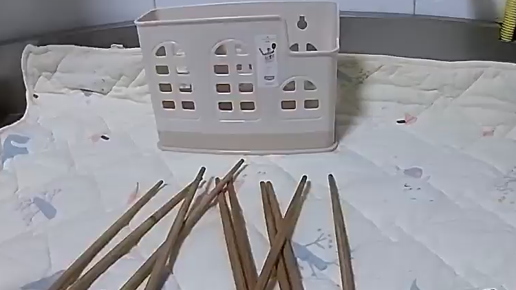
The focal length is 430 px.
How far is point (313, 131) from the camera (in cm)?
42.3
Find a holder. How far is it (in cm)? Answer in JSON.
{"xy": [240, 81], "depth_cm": 39.1}
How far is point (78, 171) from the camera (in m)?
0.417
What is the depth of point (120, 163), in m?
0.426
